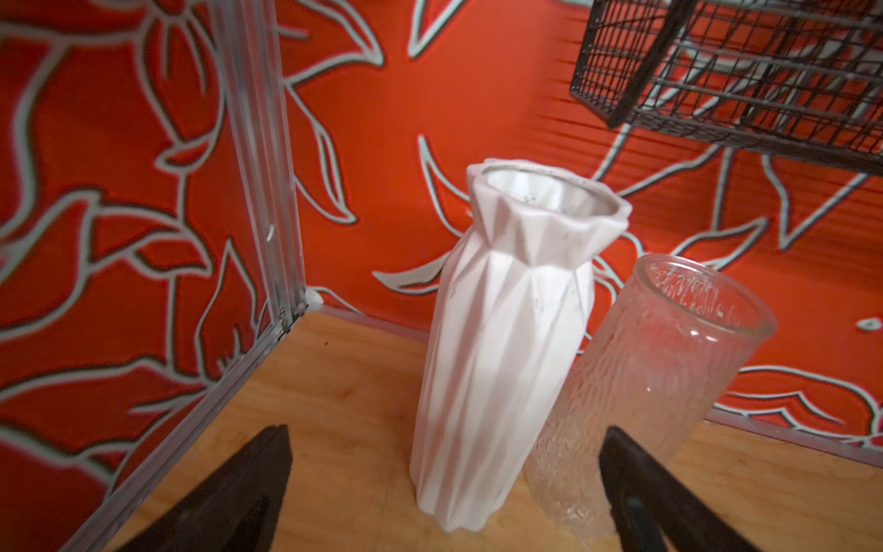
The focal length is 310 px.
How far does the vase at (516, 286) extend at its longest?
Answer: I'd guess 24.2 centimeters.
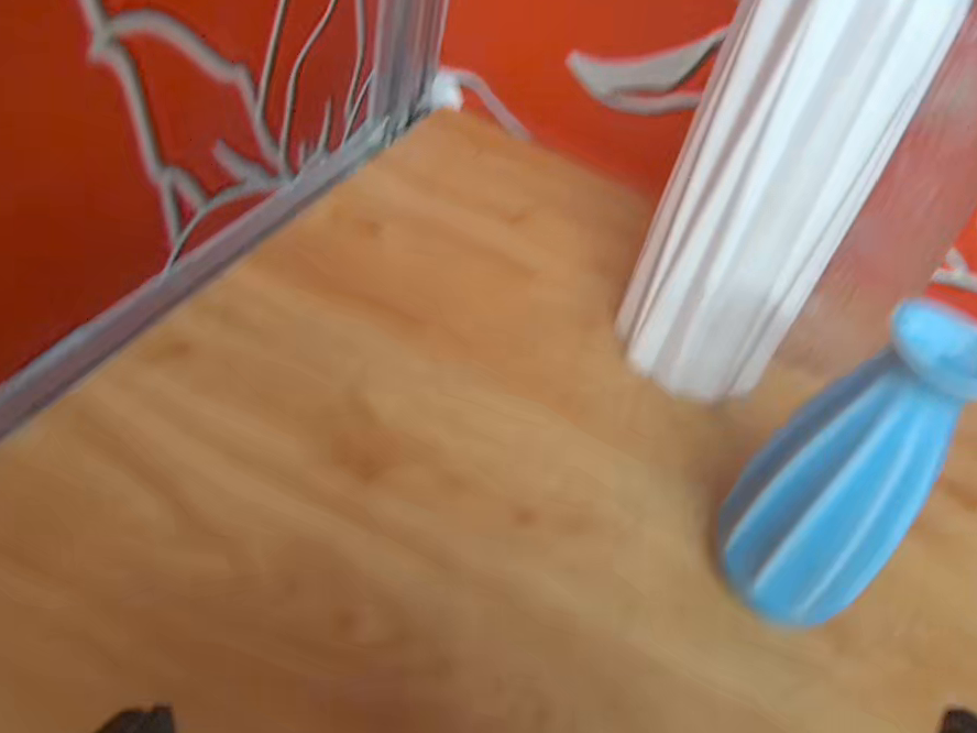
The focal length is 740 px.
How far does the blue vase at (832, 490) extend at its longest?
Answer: I'd guess 12.4 centimeters.
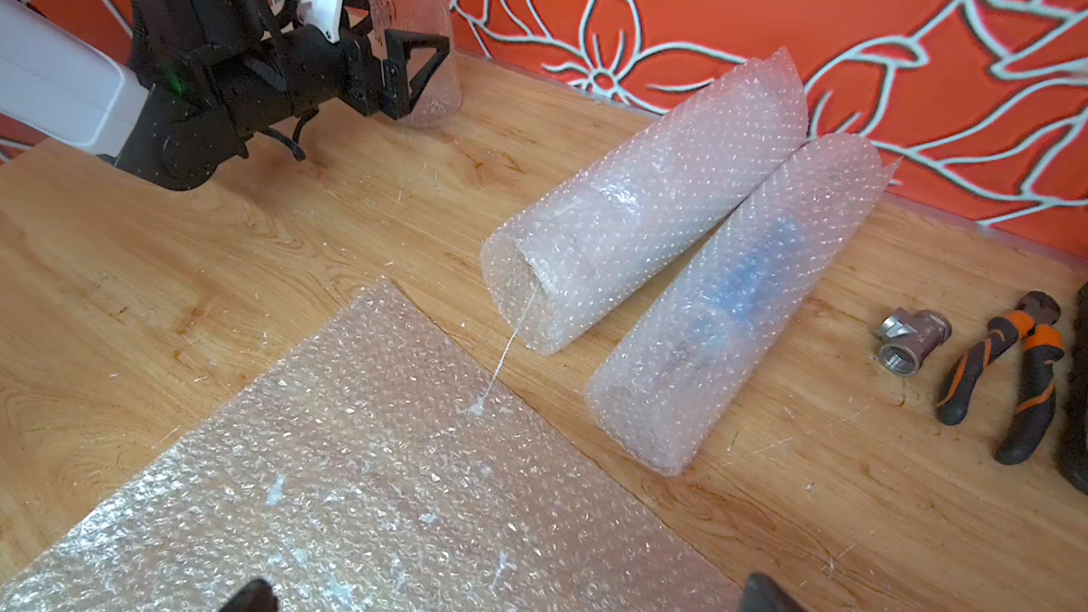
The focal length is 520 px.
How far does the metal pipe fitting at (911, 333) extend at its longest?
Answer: I'd guess 5.2 centimeters.
